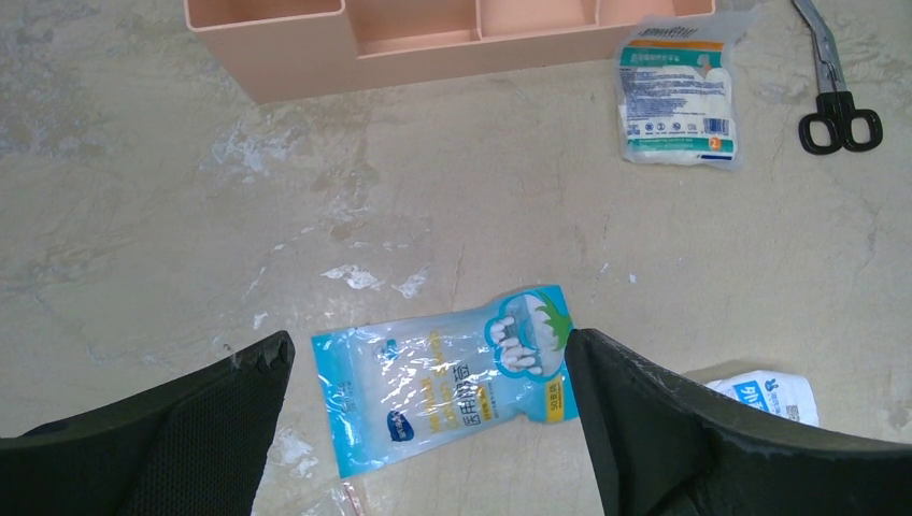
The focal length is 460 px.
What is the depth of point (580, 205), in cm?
33.3
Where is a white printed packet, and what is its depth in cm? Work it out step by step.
Position in the image: (679, 126)
Opposite edges: (619, 82), (731, 90)
Size in the image = √((731 − 619)² + (90 − 82)²) = 112 px
True size ≈ 8.5 cm
Depth = focal length × true size ÷ size in the image = 460 × 8.5 ÷ 112 = 34.9 cm
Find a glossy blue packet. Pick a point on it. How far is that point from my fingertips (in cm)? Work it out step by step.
Where the fingertips would meet: at (438, 340), depth ≈ 14.8 cm
Glossy blue packet: at (431, 376), depth ≈ 30.0 cm
Ahead = object depth − fingertip depth = 30.0 − 14.8 = 15.2 cm
Right of the fingertips ≈ -1.2 cm
Down from the fingertips ≈ 4.9 cm
Straight-line distance = √(ahead² + right² + down²) = √(15.2² + (-1.2)² + 4.9²) = 16.0 cm
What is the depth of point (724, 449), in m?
0.072
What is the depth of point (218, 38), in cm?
25.5
